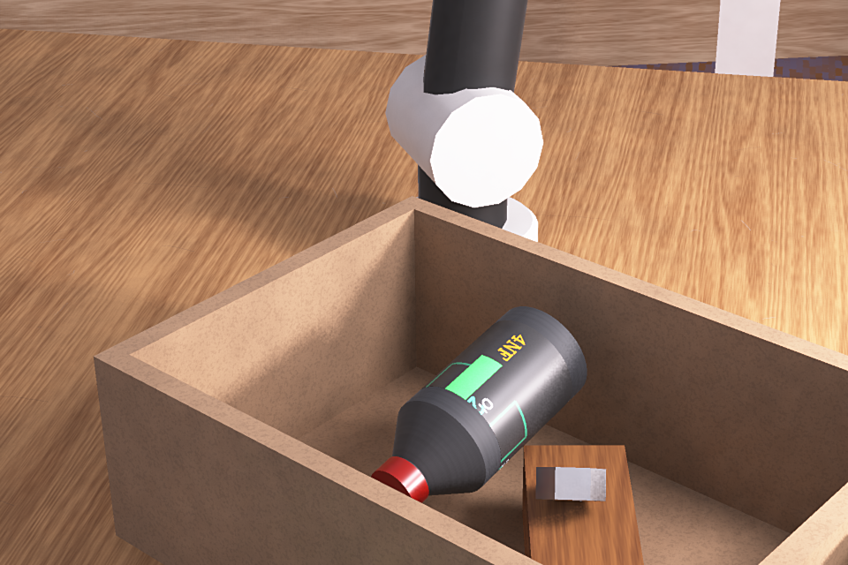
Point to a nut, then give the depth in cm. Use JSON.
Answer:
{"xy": [571, 484], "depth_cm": 85.9}

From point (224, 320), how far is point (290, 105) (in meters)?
0.599

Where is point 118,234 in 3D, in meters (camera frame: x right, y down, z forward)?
(-0.238, -0.037, 1.284)

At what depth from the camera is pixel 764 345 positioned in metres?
0.898

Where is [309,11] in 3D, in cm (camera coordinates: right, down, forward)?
(-24.1, -57.1, 347.1)

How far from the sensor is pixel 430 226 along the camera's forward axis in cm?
104.0

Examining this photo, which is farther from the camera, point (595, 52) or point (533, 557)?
point (595, 52)

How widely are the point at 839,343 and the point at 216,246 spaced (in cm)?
46.8

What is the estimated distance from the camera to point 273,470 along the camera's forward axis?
2.678 feet

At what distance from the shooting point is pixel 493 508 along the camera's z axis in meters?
0.961

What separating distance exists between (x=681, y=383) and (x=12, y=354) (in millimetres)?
464

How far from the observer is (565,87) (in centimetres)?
154.1

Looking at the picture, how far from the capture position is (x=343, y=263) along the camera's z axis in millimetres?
1007

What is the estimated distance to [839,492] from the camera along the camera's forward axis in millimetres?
773

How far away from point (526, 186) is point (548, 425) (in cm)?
35.8

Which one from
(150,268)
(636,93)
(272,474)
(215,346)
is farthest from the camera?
(636,93)

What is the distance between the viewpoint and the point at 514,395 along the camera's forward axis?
0.909 m

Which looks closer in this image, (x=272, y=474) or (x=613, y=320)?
(x=272, y=474)
